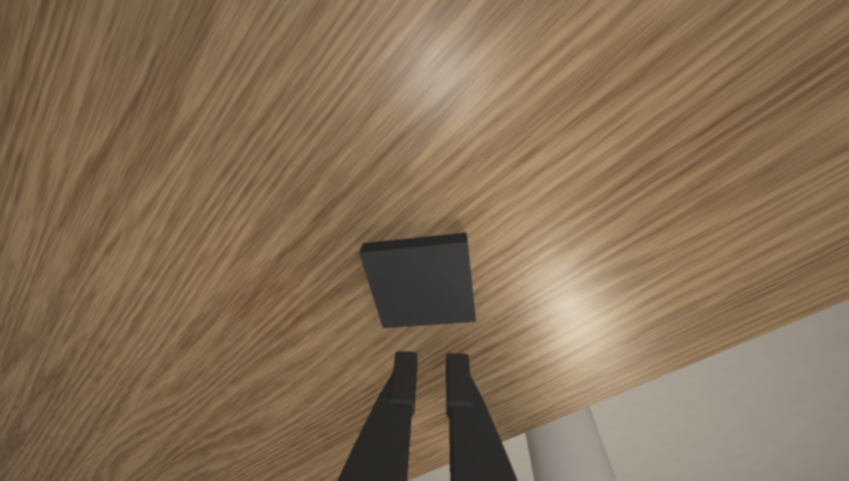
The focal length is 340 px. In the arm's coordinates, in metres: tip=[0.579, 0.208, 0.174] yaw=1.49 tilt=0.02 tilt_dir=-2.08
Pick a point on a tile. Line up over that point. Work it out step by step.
Tile: at (420, 280)
Going straight down, the gripper lands at: (437, 219)
Gap right in the image ≈ -0.008 m
Gap up in the image ≈ -0.034 m
Image right, in the arm's axes = (cos(yaw), sin(yaw)) = (cos(1.49), sin(1.49)) = (0.081, 0.997)
Image up, in the arm's axes = (-sin(yaw), cos(yaw)) = (-0.997, 0.081)
Move = gap right · image right + gap up · image up = -0.008 · (0.081, 0.997) + (-0.034) · (-0.997, 0.081) = (0.033, -0.011) m
Goal = tip + move = (0.579, 0.208) + (0.033, -0.011) = (0.612, 0.197) m
Length of the move = √(0.033² + (-0.011)²) = 0.035 m
Lined up before the move (within 0.02 m)? 0.035 ≥ 0.02, so no
